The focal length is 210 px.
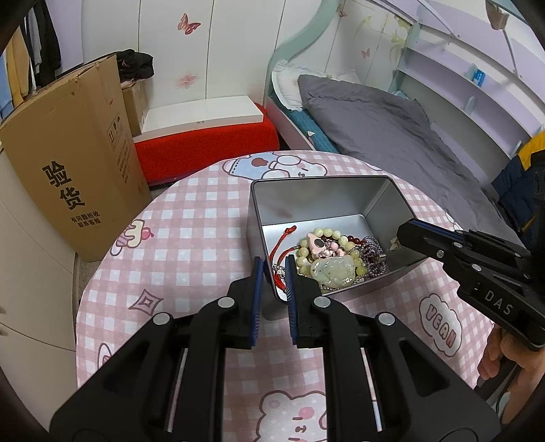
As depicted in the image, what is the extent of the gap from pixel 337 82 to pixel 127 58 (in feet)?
3.581

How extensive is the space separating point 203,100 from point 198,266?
120.3 cm

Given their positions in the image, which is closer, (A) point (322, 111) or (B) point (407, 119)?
(A) point (322, 111)

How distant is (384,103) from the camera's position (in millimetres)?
1072

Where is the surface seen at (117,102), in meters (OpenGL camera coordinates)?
(-0.561, 0.385, -0.527)

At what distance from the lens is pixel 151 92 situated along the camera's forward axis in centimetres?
92.1

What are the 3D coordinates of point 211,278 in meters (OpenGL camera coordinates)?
(-0.053, -0.059, -0.169)

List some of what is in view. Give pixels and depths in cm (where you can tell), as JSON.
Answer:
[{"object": "cardboard box", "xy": [71, 176]}, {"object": "round table", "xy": [190, 217], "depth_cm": 20.4}, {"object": "bed", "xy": [391, 136], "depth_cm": 86.4}, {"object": "open metal tin", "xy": [327, 200], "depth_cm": 20.0}, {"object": "jewelry", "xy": [330, 258], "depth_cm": 17.6}]

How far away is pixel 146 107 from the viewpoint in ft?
3.060

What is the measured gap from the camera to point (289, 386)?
4.69 inches

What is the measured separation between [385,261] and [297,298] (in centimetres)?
16.0

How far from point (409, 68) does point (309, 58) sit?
94.7 centimetres

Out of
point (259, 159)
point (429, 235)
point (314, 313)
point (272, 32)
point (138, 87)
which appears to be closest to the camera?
point (314, 313)

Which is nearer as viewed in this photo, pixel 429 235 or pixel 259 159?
pixel 429 235

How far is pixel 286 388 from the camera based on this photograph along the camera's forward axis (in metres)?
0.118

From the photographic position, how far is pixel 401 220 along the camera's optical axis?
0.584 ft

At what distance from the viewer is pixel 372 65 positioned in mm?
1220

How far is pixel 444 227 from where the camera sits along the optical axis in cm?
25.6
